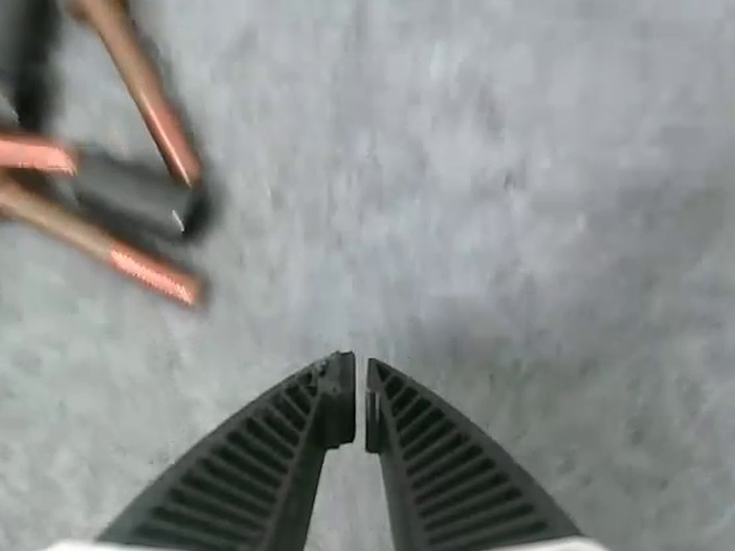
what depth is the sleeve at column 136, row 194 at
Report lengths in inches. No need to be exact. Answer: 7 in.
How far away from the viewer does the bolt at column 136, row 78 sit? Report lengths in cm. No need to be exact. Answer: 19 cm.
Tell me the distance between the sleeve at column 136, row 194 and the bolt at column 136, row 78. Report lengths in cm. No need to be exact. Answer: 4 cm.
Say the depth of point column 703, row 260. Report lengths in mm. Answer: 172 mm.
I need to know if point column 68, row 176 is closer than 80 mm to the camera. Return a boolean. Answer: False
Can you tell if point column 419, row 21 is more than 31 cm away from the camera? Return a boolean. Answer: False
